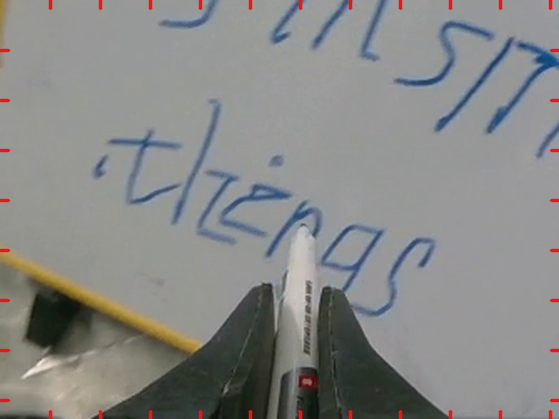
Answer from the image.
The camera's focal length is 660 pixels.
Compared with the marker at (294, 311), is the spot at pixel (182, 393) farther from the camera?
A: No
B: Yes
A

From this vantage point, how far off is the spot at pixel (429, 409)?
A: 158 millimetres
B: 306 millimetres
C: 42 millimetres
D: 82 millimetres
D

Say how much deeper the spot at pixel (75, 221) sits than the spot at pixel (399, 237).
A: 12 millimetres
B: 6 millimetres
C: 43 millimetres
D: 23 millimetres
C

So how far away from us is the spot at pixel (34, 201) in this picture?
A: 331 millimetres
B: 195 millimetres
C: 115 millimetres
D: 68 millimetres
A

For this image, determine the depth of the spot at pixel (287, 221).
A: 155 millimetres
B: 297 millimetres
B

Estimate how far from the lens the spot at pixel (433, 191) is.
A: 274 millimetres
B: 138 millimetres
A

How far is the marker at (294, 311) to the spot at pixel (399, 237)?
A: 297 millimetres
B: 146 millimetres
B

